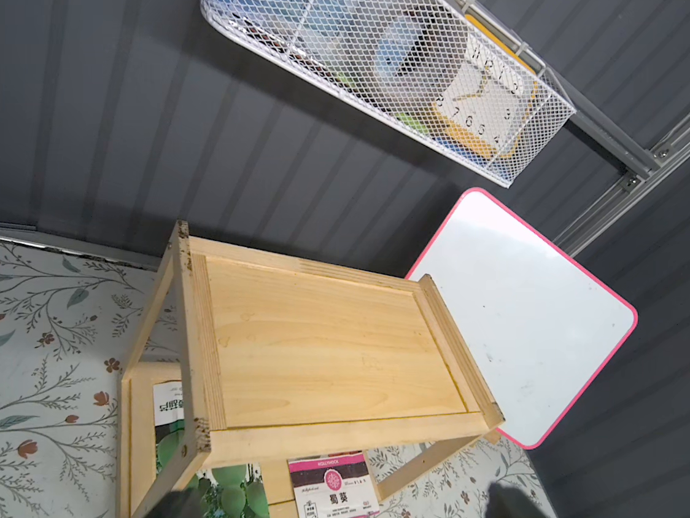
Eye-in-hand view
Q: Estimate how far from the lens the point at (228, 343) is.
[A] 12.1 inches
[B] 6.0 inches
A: [A] 12.1 inches
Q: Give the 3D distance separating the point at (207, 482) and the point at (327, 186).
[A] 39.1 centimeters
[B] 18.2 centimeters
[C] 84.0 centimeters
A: [A] 39.1 centimeters
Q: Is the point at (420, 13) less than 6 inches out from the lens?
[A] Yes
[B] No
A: [B] No
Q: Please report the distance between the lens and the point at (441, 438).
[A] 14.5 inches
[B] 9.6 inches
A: [A] 14.5 inches
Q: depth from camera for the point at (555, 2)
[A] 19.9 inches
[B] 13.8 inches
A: [A] 19.9 inches
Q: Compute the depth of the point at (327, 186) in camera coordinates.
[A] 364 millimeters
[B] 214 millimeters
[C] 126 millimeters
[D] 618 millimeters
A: [D] 618 millimeters
